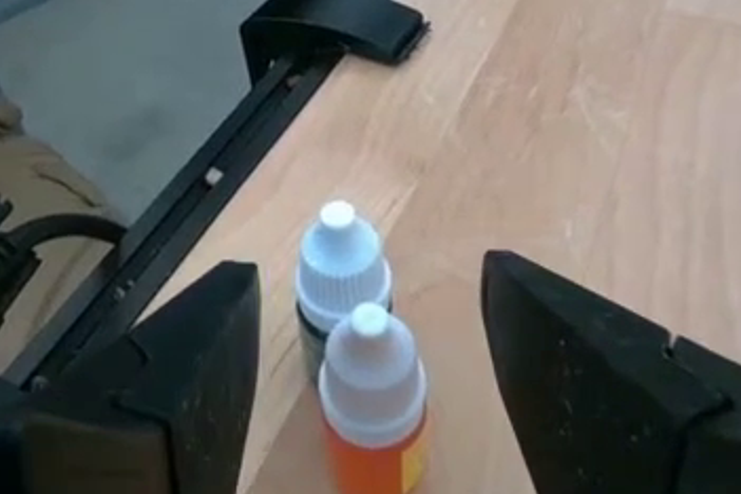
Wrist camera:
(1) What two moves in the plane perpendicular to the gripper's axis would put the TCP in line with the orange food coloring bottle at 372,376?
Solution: Aligning the claw with the orange food coloring bottle at 372,376 in the tool frame takes 0.0 inches left and 0.5 inches down.
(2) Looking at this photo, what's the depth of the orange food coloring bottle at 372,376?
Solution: The orange food coloring bottle at 372,376 is at a depth of 4.1 inches.
